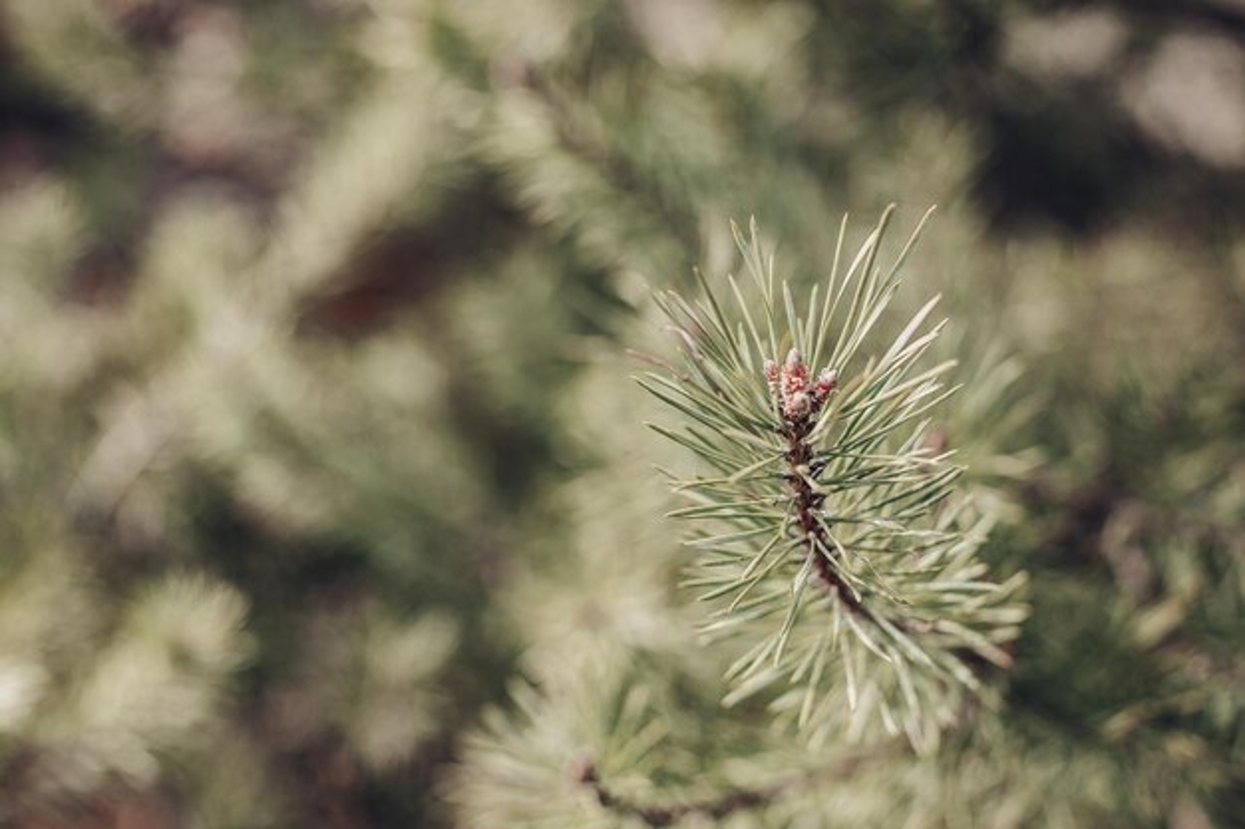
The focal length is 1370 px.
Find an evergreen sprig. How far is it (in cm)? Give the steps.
Position in the image: (830, 499)
Endpoints: (750, 229), (917, 746)
Apparent size = √((917 - 750)² + (746 - 229)²) = 543 px
Actual size ≈ 12.5 cm
Distance = focal length × actual size / apparent size = 1370 × 12.5 / 543 = 31.5 cm
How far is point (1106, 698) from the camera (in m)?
0.387
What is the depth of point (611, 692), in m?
0.389
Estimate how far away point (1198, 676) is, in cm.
40.5
